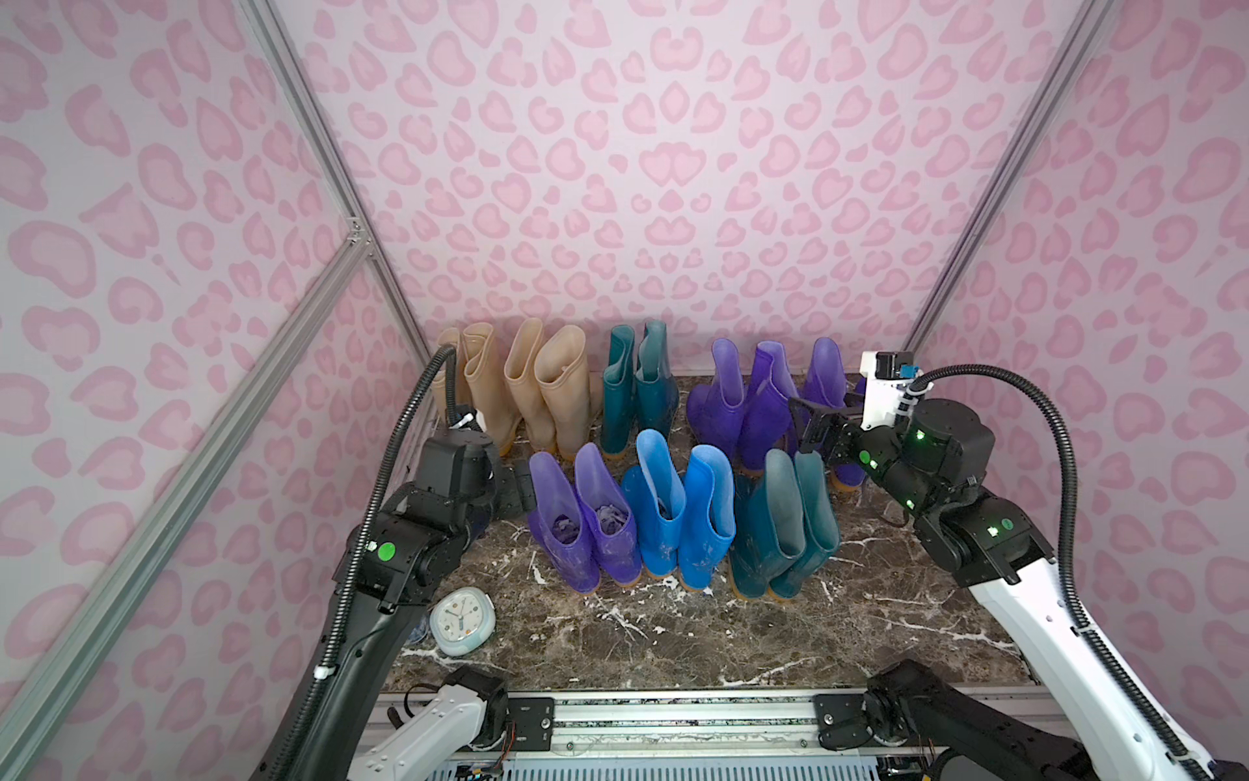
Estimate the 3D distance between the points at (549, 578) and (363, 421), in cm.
49.6
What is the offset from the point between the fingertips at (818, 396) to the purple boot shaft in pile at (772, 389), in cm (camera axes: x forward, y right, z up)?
17.9, -1.4, 1.9
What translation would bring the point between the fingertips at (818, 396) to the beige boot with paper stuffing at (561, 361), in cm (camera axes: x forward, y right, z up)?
27.9, -39.6, 7.8
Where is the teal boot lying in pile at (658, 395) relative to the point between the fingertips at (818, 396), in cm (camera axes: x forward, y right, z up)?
21.0, -21.1, 1.0
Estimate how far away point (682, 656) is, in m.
0.817
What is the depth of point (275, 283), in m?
0.757
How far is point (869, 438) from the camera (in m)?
0.564
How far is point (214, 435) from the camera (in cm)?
61.9
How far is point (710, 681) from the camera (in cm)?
79.3
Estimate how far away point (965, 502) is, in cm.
46.9
